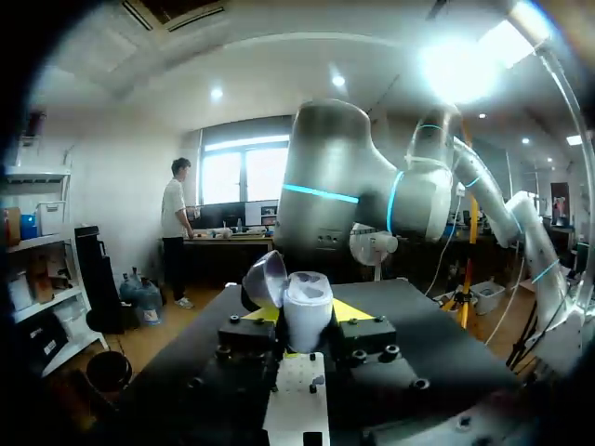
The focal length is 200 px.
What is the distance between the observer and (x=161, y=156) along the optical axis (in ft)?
7.320

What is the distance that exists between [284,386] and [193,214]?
9.338 ft

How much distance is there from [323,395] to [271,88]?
271.6cm

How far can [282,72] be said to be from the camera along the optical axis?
168.8 cm

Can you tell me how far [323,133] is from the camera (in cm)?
18.4

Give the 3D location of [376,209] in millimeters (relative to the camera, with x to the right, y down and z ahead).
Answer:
(83, -21, 220)

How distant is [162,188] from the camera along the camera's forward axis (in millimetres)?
2315

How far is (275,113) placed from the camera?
2.614 metres

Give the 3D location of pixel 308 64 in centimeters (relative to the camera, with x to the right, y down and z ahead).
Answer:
(2.2, -176.6, 157.7)

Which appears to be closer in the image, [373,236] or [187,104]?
[373,236]

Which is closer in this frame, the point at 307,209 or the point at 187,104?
the point at 307,209

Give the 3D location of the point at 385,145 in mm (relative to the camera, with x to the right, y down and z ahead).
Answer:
(1226, -1270, 2667)

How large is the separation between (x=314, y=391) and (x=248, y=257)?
2.188 m

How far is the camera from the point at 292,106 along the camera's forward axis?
244.4 cm

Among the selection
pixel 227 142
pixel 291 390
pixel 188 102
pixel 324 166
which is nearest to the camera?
pixel 324 166

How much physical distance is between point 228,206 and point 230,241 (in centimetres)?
68.9

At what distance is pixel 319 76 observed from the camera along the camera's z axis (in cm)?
180.3

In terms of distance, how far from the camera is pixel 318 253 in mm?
211

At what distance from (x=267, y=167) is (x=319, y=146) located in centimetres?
297.7

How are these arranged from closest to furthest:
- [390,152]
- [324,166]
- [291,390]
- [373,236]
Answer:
1. [324,166]
2. [291,390]
3. [373,236]
4. [390,152]

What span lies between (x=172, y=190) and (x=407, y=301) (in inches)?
79.96

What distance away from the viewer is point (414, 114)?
2442 mm

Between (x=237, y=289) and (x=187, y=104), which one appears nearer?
(x=237, y=289)
